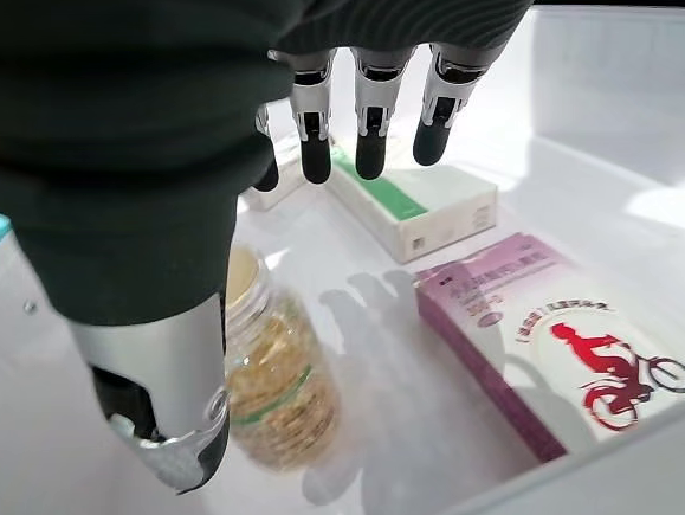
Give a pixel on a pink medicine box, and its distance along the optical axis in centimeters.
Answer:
(555, 343), 15.6 centimeters

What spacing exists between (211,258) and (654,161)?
321mm

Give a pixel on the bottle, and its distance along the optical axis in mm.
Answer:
(272, 384), 137 mm

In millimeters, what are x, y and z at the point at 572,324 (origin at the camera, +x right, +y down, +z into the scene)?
(102, 30, 162)

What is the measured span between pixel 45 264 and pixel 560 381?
165 millimetres

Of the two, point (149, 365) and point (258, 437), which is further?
point (258, 437)

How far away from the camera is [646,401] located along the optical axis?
0.437ft

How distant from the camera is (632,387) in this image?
0.138m

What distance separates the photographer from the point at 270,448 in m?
0.149

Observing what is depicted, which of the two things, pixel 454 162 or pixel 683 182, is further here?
pixel 454 162

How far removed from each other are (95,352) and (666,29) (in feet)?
1.110

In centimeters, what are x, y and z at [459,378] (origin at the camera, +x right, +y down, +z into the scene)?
(5.7, 5.9, 17.7)

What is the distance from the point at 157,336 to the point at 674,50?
32.6 cm

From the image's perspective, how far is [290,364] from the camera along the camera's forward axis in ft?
0.456

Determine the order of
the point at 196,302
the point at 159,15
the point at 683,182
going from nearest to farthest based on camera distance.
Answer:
the point at 159,15 < the point at 196,302 < the point at 683,182

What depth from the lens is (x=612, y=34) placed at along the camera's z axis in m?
0.267

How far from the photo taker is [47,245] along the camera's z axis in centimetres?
5.1

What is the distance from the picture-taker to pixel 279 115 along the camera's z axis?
0.427m

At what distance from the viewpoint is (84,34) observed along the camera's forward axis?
0.040 metres
